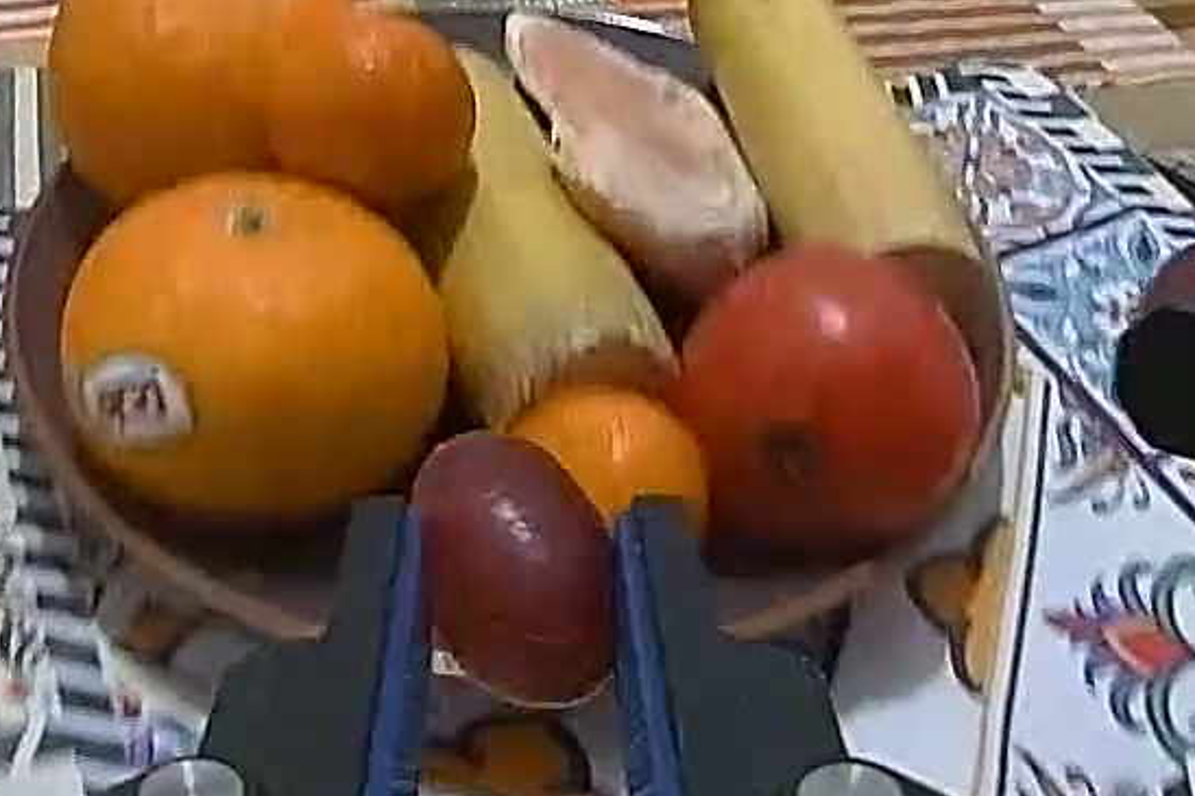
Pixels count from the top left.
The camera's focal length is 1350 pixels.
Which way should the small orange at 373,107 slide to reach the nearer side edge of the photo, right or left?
left
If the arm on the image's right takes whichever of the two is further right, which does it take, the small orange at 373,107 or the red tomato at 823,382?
the red tomato
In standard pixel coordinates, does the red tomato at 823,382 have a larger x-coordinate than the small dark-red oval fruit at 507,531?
yes
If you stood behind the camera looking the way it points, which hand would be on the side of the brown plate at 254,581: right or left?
left
